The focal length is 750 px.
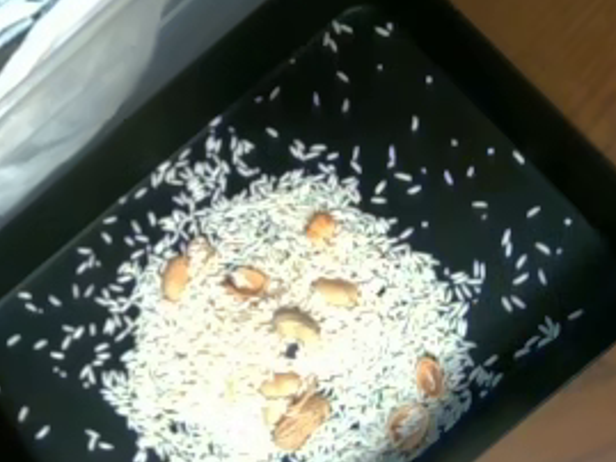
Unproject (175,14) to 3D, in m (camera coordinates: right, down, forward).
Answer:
(-0.054, -0.088, 0.295)

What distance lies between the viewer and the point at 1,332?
1.097 ft

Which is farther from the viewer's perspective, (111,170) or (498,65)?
(111,170)

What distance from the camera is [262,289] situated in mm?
322

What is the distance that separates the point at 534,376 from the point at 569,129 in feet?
0.324

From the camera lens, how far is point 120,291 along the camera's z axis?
33.0 centimetres

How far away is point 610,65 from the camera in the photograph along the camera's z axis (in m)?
0.324

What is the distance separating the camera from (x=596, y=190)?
297 millimetres

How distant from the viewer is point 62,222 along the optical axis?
0.325 meters

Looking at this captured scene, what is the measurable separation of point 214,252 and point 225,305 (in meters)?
0.024

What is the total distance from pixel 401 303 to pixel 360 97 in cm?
9.2

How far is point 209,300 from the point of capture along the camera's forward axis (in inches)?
12.77

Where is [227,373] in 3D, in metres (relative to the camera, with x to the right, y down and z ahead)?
(-0.035, 0.061, 0.319)

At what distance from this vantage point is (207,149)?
1.099 ft

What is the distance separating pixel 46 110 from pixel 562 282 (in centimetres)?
21.9

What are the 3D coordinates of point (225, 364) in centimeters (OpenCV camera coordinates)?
(-3.6, 5.7, 32.0)

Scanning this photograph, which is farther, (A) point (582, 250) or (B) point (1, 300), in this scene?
(B) point (1, 300)

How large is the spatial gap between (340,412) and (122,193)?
13.6cm

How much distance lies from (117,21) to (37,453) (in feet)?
0.627

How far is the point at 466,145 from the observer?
1.057 ft
